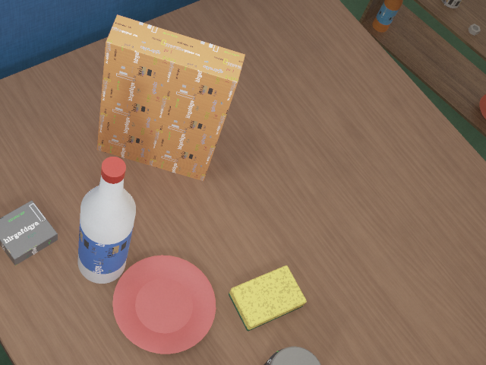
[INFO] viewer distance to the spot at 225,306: 116.2 cm
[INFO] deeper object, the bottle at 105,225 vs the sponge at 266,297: the sponge
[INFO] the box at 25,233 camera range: 112.2 cm
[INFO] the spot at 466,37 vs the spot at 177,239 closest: the spot at 177,239
